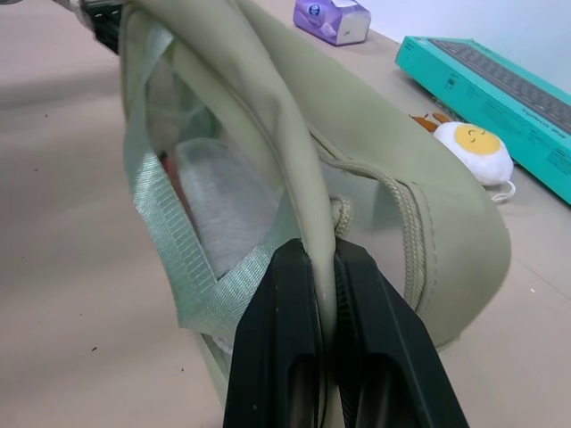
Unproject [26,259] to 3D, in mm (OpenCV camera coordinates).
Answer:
(-169, 30, 236)

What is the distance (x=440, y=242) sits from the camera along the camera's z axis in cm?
9.4

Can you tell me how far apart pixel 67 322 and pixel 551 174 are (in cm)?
47.7

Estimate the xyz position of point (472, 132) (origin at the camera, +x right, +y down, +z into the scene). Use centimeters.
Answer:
(20.6, -8.7, 37.9)

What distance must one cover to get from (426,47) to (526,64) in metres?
0.201

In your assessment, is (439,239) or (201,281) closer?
(439,239)

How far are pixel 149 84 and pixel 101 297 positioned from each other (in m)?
0.137

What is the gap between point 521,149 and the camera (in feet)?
1.364

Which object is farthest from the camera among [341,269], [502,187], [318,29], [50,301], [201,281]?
[318,29]

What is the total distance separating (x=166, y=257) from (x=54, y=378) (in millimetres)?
96

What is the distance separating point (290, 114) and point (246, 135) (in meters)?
0.025

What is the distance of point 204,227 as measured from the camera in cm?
15.8

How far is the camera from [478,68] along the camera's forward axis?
0.507 meters

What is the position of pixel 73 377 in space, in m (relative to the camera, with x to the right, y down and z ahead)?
(-0.111, 0.089, 0.191)

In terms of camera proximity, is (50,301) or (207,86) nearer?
(207,86)

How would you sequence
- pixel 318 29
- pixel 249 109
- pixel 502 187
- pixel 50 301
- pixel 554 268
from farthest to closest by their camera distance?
1. pixel 318 29
2. pixel 502 187
3. pixel 554 268
4. pixel 50 301
5. pixel 249 109

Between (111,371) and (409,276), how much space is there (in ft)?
0.586

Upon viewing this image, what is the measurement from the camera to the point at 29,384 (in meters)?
0.186

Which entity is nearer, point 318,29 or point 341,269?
point 341,269

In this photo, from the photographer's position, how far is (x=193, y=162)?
17.1 cm

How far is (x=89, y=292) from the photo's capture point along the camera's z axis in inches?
8.90

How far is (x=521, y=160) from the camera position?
417 mm

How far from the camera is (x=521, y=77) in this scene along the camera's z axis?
512mm
